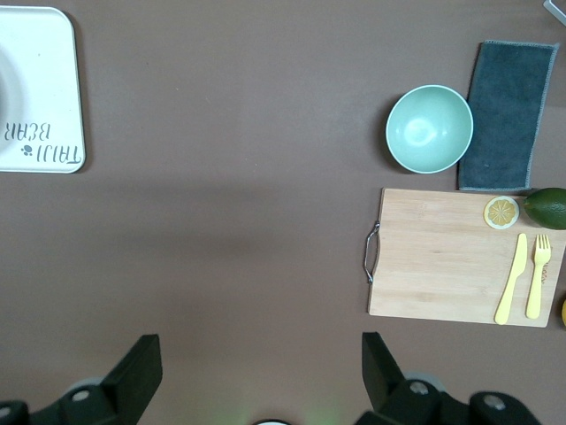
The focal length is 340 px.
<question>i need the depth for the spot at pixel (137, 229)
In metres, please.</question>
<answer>The camera is 0.620 m from the spot at pixel (137, 229).</answer>
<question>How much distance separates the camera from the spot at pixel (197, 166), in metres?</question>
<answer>Approximately 0.594 m.</answer>
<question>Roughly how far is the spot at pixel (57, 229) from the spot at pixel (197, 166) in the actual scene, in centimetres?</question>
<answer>~29.2 cm</answer>
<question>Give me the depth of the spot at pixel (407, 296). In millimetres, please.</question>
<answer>That's 620 mm.</answer>
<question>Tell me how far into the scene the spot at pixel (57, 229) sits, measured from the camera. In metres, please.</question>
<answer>Depth: 0.624 m.</answer>
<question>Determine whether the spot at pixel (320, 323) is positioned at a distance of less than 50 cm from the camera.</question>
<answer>No.</answer>
